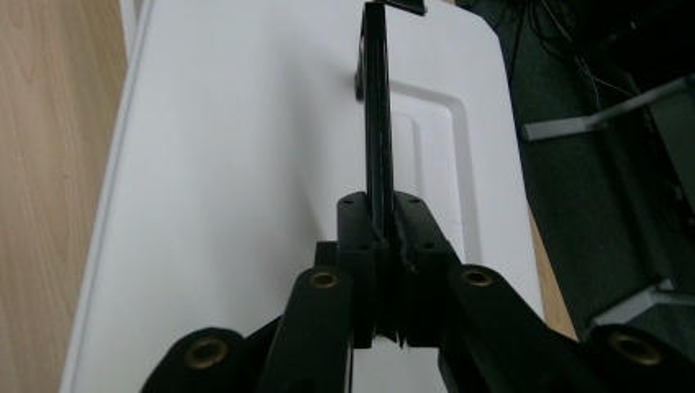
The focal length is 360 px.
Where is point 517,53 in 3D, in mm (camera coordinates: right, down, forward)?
(706, -594, 1469)

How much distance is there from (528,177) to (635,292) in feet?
2.181

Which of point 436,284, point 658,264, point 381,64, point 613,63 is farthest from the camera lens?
point 613,63

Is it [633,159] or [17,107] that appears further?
[633,159]

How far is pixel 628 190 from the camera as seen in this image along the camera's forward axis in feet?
5.066

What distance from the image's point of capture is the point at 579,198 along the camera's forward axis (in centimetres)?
142.0

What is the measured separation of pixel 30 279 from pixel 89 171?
89 mm

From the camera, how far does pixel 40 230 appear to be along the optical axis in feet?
0.879

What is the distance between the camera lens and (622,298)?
54.65 inches

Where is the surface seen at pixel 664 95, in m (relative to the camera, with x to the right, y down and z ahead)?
(1.103, -0.349, 1.229)

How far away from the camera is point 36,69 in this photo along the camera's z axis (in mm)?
290

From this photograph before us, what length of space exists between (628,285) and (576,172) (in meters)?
0.496

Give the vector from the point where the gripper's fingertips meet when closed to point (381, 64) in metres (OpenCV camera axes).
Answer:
(0.003, -0.053, 0.014)

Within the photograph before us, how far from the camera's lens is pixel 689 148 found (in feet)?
3.979

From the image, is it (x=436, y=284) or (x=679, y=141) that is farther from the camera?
(x=679, y=141)

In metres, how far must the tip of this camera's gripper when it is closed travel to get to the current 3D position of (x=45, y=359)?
0.287

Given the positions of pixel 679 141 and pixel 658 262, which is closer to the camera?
pixel 679 141

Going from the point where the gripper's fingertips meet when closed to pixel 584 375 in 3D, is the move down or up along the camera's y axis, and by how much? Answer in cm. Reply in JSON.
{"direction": "down", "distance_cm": 1.8}

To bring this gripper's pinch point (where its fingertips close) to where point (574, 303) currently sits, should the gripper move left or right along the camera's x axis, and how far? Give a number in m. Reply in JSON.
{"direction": "right", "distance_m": 0.823}

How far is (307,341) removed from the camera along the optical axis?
0.056m

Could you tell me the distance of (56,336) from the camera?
0.258 m

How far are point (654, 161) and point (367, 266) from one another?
84.10 inches

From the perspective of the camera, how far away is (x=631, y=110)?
133.0 centimetres

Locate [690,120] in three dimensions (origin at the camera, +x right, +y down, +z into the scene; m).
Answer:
(1.154, -0.255, 1.190)

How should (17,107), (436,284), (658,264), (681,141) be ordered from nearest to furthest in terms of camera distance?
(436,284), (17,107), (681,141), (658,264)

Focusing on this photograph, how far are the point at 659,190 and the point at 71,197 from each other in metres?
2.133

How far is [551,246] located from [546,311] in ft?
3.368
